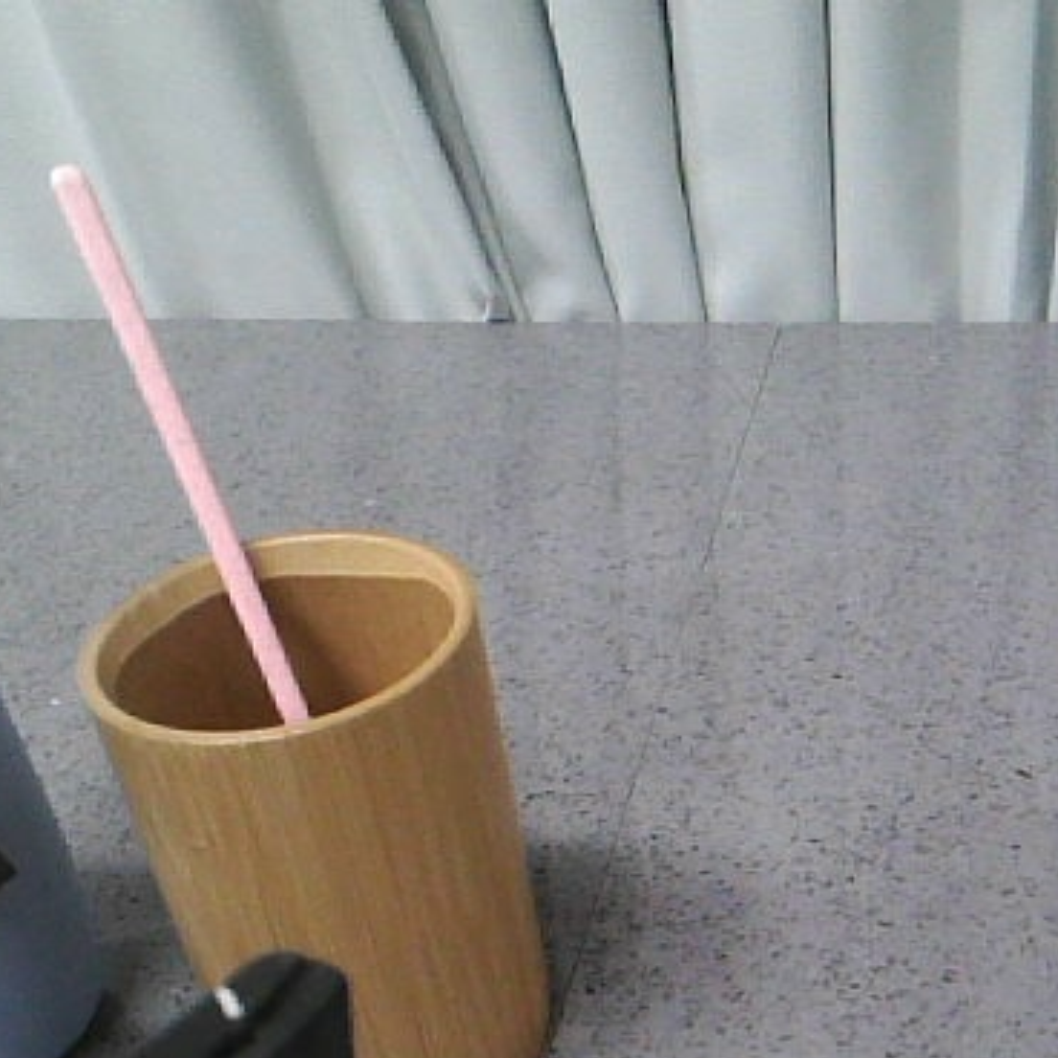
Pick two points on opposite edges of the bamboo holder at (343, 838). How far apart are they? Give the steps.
Actual size ≈ 7.7 cm
Edges: (170, 910), (510, 776)
Size in the image = √((510 - 170)² + (910 - 776)²) = 365 px
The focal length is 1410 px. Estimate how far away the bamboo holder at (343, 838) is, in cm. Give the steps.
Depth = focal length × actual size / size in the image = 1410 × 7.7 / 365 = 29.7 cm
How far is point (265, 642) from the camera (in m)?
0.33
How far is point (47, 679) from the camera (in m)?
0.52
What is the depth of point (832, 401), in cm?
67.1
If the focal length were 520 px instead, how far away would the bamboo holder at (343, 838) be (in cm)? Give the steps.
Depth = focal length × actual size / size in the image = 520 × 7.7 / 365 = 11.0 cm
